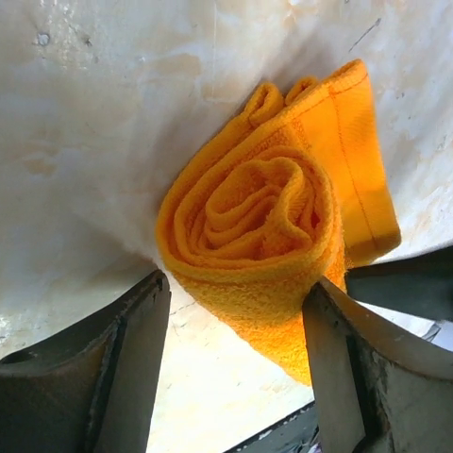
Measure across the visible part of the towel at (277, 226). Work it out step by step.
Actual size ≈ 9.6 cm
Edges: (220, 318), (368, 81)
Size in pixels = √((368 − 220)² + (318 − 81)²) = 279 px
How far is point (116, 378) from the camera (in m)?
0.083
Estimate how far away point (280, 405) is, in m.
0.345
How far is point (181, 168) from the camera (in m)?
0.129
